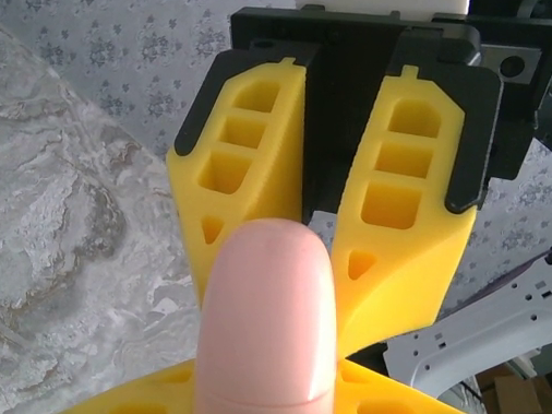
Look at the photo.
The spot at (x=438, y=225) — depth? Don't use digits.
Eight centimetres
Which is farther from the spot the photo was taken from, the spot at (x=97, y=375) or the spot at (x=344, y=399)?
The spot at (x=97, y=375)
When you look at this photo, can you tell me which of the two, the spot at (x=8, y=154) or the spot at (x=153, y=385), is positioned farther away from the camera that took it?
The spot at (x=8, y=154)
Estimate the camera's range to the spot at (x=247, y=245). Don't use digits.
Six centimetres
